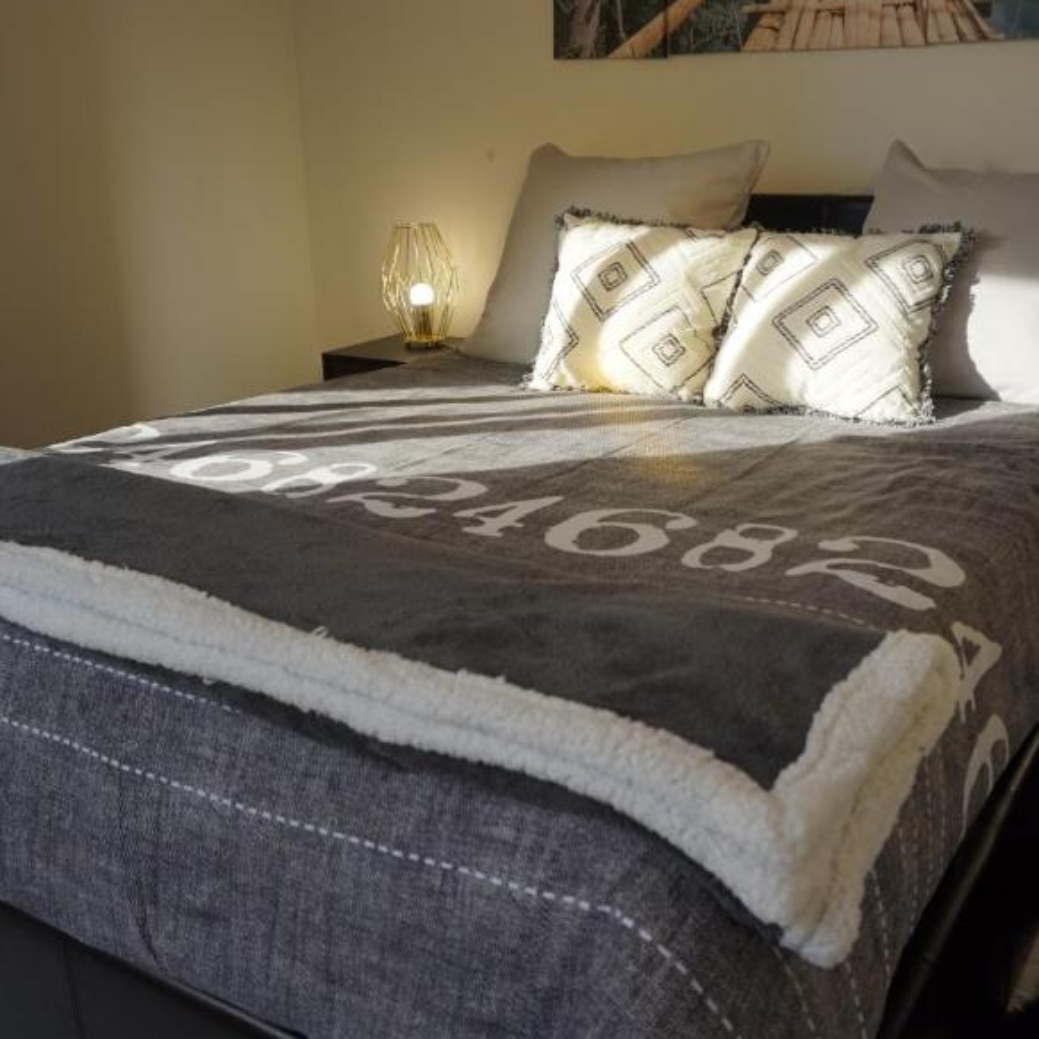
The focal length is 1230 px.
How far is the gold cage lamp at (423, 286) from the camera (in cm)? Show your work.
Endpoints: (419, 222), (419, 350)
Physical span ≈ 37.1 cm
Apparent span = 350 - 222 = 128 px
Distance = focal length × physical span / apparent span = 1230 × 37.1 / 128 = 356.5 cm
